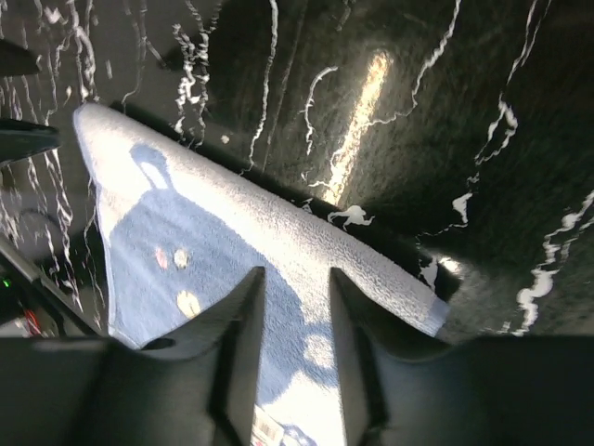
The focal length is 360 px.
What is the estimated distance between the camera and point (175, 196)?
0.715 ft

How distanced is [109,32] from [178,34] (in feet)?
0.20

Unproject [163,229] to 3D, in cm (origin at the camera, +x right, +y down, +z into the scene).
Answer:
(-9.1, 0.2, 24.2)

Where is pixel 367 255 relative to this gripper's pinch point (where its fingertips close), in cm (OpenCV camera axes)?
(3.1, -0.7, 1.2)

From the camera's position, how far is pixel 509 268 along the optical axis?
0.458 ft

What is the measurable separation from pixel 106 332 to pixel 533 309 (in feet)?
1.32

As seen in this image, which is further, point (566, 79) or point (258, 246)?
point (258, 246)

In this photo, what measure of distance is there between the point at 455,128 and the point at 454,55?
25 mm

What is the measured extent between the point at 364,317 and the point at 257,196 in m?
0.11

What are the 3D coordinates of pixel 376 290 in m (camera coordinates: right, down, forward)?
(0.033, 0.027, 0.158)

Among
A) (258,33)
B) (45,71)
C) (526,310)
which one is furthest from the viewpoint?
(45,71)

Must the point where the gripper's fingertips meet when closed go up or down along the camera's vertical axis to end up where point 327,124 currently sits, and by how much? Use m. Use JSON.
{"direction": "up", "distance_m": 0.065}

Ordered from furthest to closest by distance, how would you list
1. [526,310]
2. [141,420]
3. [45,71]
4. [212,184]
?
[45,71]
[212,184]
[526,310]
[141,420]

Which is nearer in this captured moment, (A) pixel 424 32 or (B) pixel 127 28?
(A) pixel 424 32

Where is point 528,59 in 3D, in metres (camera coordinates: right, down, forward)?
(0.072, -0.053, 0.114)

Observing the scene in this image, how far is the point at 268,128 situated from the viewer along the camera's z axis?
7.02 inches

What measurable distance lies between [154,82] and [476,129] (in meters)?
0.18

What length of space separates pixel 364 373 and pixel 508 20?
0.12 m

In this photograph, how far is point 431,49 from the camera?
0.13 meters

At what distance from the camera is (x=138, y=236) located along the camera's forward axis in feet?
0.85

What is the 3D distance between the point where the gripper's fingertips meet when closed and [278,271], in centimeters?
4.8

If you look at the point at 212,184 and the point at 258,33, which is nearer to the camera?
the point at 258,33

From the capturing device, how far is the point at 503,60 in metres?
0.12

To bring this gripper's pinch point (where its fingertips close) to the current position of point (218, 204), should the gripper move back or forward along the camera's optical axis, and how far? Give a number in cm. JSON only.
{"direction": "forward", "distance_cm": 4.6}

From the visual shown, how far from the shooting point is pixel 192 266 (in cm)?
23.8

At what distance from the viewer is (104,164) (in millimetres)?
246

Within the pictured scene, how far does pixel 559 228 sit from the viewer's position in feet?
0.41
